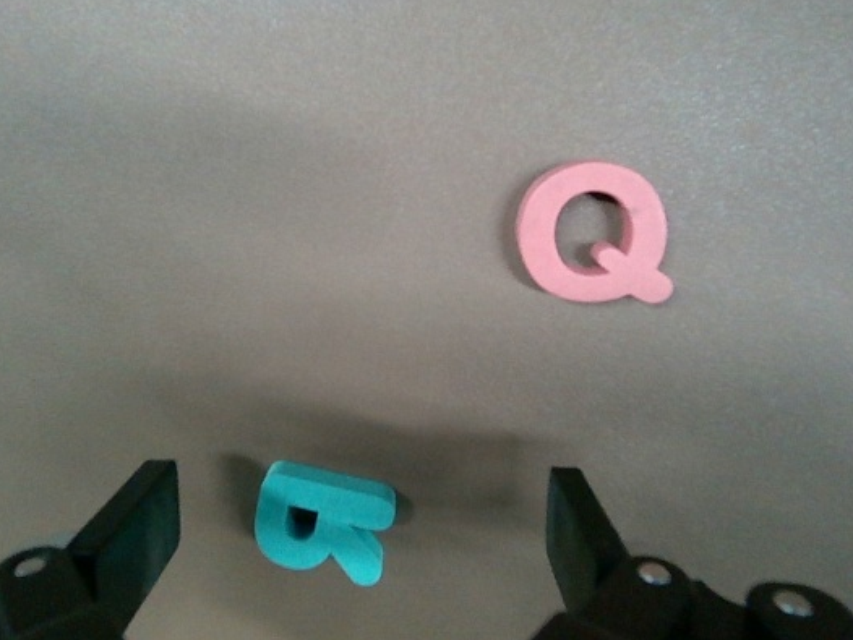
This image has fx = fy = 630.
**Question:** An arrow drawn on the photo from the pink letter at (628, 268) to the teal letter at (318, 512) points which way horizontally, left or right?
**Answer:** left

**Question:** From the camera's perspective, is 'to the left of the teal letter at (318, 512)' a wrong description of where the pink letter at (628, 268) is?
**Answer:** yes

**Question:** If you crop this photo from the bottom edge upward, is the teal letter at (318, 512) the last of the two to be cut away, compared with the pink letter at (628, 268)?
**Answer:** no

